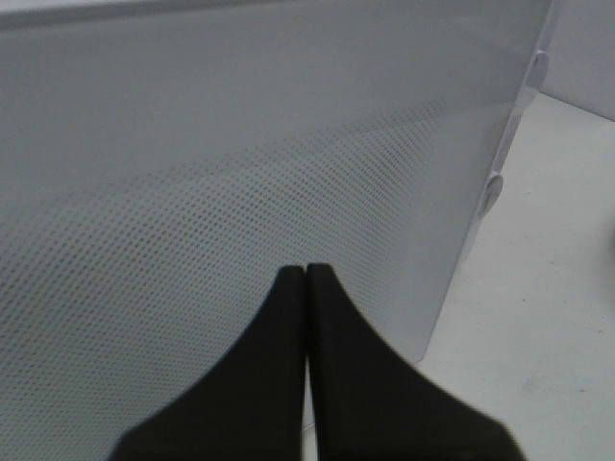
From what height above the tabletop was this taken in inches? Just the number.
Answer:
11.0
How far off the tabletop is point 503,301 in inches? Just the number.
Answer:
0.0
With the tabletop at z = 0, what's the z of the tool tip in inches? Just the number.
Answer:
7.1
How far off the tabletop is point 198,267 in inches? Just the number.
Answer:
6.3
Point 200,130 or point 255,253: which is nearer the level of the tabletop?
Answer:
point 255,253
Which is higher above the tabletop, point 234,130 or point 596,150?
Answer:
point 234,130
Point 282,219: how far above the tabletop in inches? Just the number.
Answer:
6.6
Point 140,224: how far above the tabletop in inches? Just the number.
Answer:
7.3
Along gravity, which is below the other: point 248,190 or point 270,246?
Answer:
point 270,246
